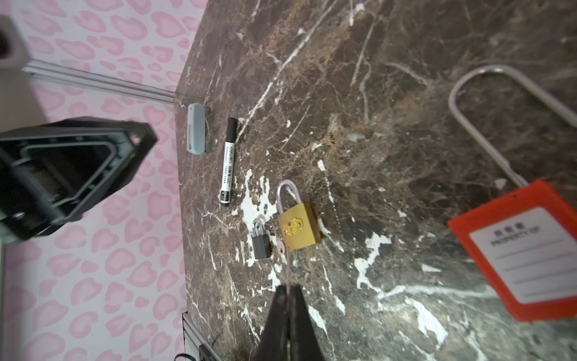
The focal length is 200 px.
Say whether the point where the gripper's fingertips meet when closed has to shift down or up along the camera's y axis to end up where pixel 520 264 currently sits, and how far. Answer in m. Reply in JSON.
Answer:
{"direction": "up", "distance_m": 0.017}

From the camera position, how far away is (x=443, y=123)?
0.401 feet

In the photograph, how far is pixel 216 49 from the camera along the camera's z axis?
39.9cm

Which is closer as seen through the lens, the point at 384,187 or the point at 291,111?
the point at 384,187

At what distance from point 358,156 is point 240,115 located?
0.732 ft

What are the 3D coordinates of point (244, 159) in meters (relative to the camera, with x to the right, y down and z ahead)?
(-0.068, -0.032, 0.320)

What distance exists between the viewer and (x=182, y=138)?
0.634m

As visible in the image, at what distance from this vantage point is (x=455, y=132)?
0.386ft

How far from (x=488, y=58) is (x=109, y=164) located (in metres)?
0.248

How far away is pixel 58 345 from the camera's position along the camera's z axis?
20.37 inches

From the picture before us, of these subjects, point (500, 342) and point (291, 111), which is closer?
point (500, 342)

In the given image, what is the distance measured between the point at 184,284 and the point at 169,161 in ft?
1.372

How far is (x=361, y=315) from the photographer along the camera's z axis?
0.547 feet

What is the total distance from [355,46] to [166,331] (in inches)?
34.17

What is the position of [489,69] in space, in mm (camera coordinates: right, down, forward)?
(105, -54, 105)

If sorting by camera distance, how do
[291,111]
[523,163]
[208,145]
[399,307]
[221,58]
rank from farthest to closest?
[208,145]
[221,58]
[291,111]
[399,307]
[523,163]

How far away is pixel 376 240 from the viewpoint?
15.6 cm

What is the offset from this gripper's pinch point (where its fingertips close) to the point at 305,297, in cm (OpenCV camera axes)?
(2.1, 6.8, 12.5)

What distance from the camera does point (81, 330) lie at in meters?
0.546

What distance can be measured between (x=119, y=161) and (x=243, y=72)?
229 millimetres

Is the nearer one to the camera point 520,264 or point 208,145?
point 520,264

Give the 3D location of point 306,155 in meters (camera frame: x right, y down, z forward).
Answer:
(0.020, -0.026, 0.213)

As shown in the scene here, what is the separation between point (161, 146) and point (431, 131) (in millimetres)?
832

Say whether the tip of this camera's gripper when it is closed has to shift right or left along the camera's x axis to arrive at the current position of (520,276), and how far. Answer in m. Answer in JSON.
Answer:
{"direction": "right", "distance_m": 0.101}

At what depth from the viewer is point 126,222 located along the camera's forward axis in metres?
0.645

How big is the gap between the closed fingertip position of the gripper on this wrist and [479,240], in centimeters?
9.6

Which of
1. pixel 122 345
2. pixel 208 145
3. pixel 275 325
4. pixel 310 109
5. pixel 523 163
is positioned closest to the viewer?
pixel 275 325
